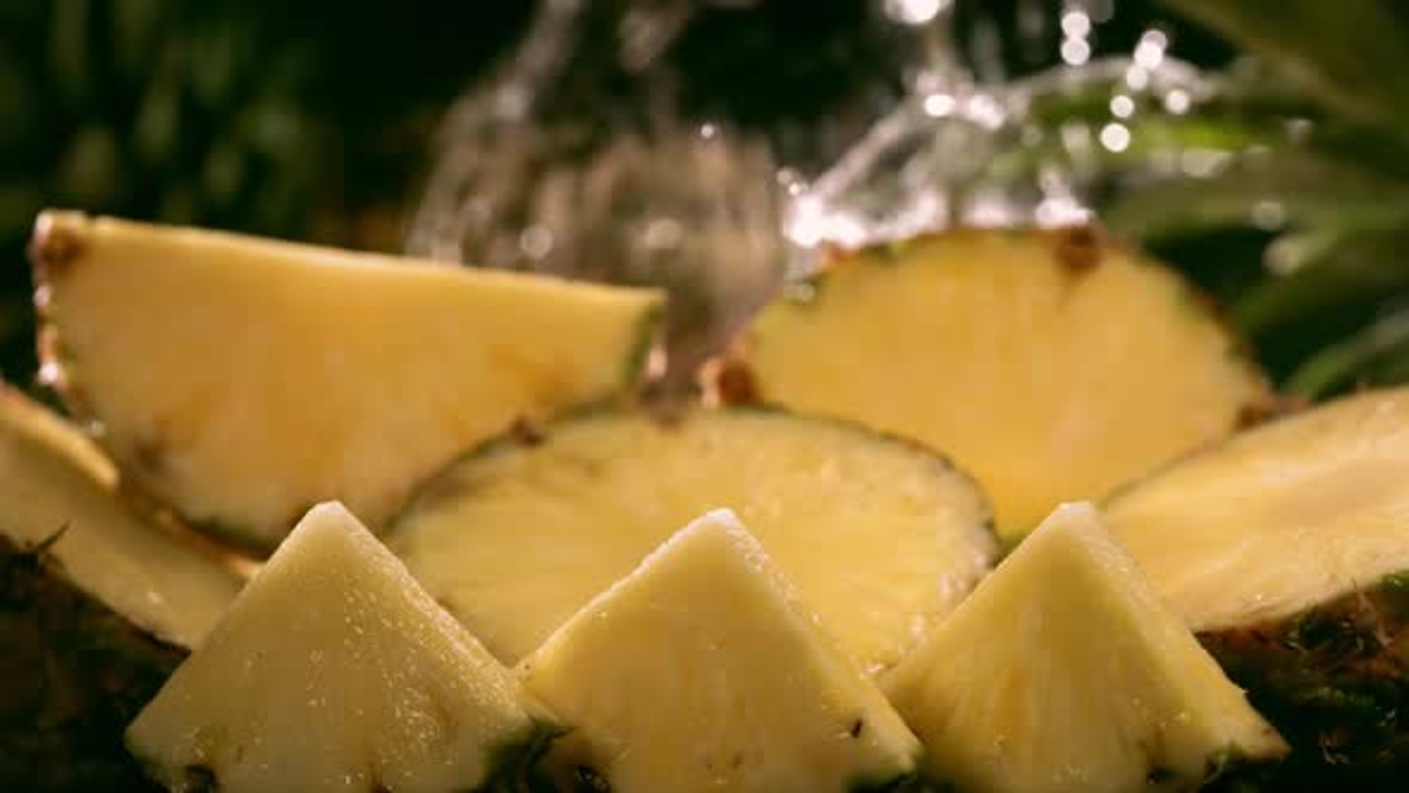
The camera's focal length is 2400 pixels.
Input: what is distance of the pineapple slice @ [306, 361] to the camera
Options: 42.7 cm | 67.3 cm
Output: 42.7 cm
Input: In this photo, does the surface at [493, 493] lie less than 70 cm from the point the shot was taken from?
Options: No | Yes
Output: Yes
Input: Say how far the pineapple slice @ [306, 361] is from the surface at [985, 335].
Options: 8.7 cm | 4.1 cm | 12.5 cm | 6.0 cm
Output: 12.5 cm
